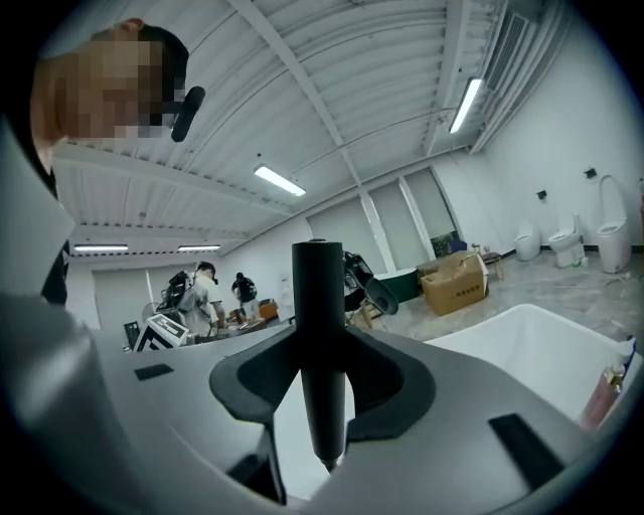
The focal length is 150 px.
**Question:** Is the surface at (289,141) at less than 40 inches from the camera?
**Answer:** No.

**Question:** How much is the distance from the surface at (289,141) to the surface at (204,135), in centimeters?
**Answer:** 115.5 centimeters.

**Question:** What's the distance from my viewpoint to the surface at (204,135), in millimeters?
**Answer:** 1280 millimeters.

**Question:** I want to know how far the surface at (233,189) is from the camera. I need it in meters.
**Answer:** 2.501 meters.

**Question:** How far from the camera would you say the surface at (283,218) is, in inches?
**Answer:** 176.7 inches.

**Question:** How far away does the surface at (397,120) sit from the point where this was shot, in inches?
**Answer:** 74.6 inches.

